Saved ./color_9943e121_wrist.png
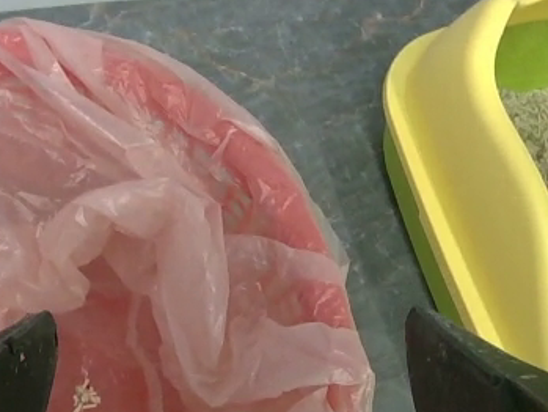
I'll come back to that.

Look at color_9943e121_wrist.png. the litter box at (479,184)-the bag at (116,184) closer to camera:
The bag
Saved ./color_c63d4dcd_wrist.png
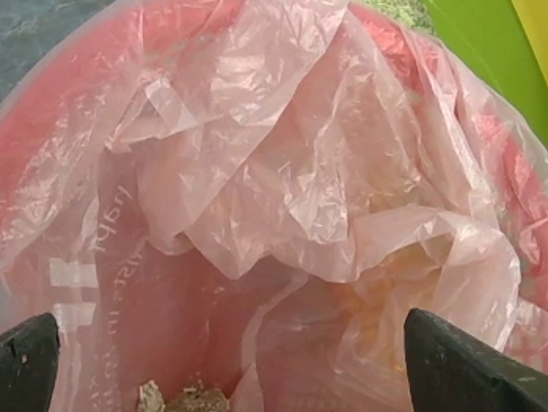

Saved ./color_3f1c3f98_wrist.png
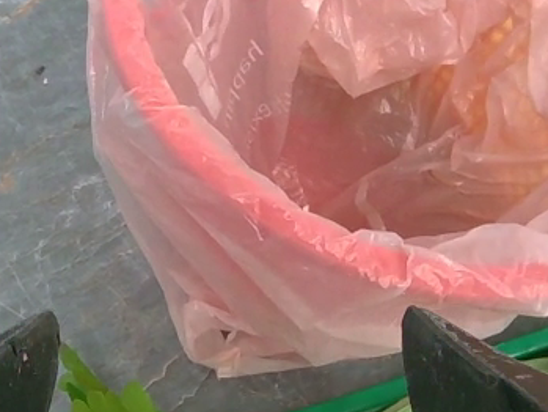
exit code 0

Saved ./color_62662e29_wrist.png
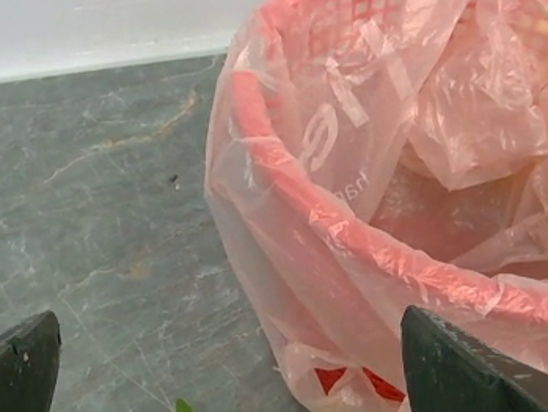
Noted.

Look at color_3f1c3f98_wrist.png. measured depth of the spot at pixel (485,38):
31.4 cm
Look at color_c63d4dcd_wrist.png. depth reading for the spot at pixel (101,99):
19.4 cm
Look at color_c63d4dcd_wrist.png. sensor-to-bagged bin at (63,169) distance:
18.2 cm
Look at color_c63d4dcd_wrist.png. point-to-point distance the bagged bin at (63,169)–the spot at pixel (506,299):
17.9 cm
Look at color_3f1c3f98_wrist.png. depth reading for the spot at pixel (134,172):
21.1 cm
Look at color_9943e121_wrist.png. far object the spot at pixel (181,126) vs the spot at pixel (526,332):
The spot at pixel (526,332)
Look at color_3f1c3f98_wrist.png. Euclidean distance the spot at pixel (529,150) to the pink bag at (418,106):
8.4 cm
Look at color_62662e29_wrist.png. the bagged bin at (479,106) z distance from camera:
35.4 cm
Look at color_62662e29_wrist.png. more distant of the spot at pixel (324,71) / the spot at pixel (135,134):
The spot at pixel (135,134)
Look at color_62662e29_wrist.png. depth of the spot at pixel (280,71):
30.3 cm
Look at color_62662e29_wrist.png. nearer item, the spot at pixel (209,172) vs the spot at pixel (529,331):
The spot at pixel (529,331)
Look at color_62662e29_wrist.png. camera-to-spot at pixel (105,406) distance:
39.4 cm
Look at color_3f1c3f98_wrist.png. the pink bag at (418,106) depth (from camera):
36.9 cm
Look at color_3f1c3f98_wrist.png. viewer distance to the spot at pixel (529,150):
30.0 cm
